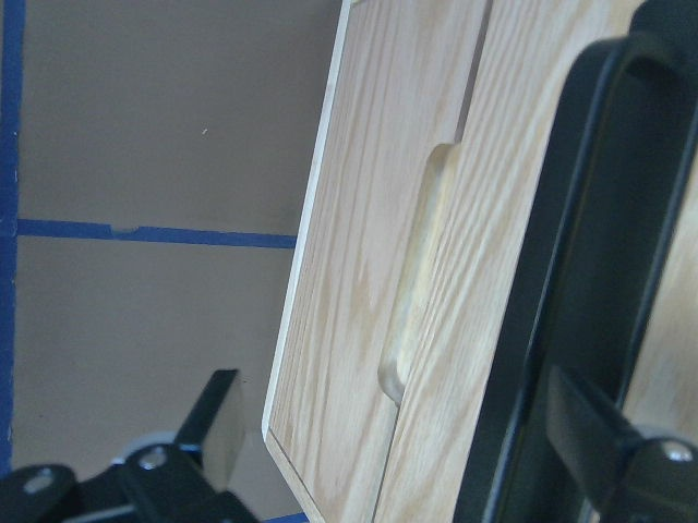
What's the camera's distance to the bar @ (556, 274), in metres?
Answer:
About 0.135 metres.
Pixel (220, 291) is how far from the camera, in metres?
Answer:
Approximately 0.359 metres.
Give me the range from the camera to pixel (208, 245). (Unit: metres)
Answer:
Pixel (208, 245) sits about 0.348 metres away.
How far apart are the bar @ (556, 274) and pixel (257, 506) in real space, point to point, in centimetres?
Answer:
Close to 36.5 centimetres.
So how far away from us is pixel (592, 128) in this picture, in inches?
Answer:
Maybe 5.1 inches.
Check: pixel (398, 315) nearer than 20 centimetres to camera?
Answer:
no
